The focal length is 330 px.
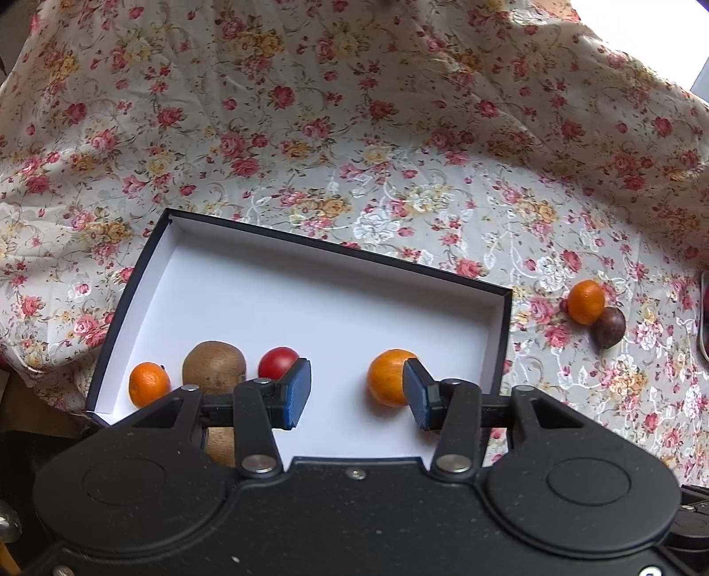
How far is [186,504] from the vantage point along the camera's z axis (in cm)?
4.4

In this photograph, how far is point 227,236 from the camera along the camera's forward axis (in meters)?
0.285

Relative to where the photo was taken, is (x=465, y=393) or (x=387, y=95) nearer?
(x=465, y=393)

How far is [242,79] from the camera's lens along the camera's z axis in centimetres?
27.0

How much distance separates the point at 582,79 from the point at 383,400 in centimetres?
38.0

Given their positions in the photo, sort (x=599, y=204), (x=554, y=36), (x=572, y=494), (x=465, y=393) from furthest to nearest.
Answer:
(x=599, y=204)
(x=554, y=36)
(x=465, y=393)
(x=572, y=494)

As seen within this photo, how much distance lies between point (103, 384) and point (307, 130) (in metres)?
0.325

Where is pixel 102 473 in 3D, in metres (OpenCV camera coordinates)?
(-0.053, 0.038, 0.045)

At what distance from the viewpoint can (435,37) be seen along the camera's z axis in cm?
25.4

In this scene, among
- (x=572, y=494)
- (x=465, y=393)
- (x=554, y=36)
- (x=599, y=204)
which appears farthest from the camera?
(x=599, y=204)

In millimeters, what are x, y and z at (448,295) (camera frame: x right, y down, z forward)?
(74, 6, 265)

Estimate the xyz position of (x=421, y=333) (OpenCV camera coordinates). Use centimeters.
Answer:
(5.1, 3.6, 26.0)

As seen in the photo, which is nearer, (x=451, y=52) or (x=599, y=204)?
(x=451, y=52)

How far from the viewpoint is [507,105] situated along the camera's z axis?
29.8 centimetres

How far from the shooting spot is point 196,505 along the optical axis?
0.145 feet

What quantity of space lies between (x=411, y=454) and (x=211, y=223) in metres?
0.257

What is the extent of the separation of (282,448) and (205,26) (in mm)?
389

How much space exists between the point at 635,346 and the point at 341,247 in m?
0.312

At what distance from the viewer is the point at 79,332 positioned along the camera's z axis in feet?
0.796

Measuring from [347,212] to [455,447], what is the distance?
0.903ft

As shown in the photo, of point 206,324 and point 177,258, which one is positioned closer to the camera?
point 206,324

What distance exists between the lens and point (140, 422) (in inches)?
2.69

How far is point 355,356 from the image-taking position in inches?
10.05
